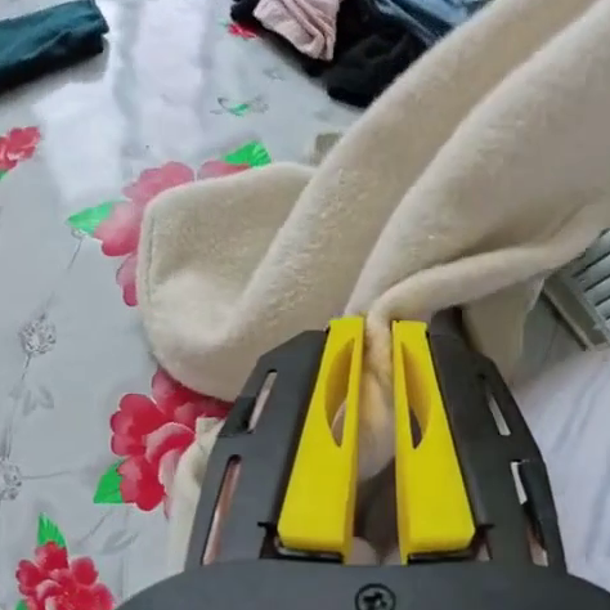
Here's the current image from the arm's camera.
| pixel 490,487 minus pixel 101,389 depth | -0.194 m. |
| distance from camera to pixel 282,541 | 0.063 m. |
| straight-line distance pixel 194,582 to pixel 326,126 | 0.519 m. |
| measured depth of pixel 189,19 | 0.526 m. |
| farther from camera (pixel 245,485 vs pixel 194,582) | Pixel 245,485. |
